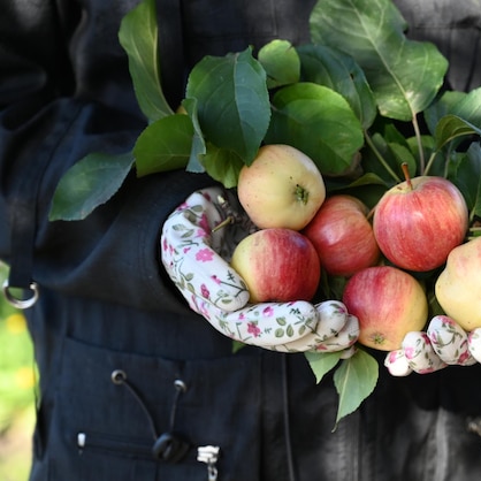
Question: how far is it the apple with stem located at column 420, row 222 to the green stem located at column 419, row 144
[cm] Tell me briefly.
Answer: Roughly 9.9 cm.

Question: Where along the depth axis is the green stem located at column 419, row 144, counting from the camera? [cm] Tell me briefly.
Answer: The green stem located at column 419, row 144 sits about 106.8 cm away.

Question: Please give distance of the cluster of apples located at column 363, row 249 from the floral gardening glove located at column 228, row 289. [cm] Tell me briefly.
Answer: I'd say 11.4 cm.

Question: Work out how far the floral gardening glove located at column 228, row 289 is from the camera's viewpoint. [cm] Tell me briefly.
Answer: Approximately 97.0 cm.

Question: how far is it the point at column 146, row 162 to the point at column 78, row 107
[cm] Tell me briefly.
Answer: roughly 13.0 cm

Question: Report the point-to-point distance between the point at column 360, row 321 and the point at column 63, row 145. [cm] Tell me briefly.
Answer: About 29.3 cm, straight-line.

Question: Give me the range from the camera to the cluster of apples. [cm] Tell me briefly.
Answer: Approximately 102.9 cm.

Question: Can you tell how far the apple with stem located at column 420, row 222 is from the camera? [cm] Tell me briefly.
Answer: Approximately 99.0 cm.

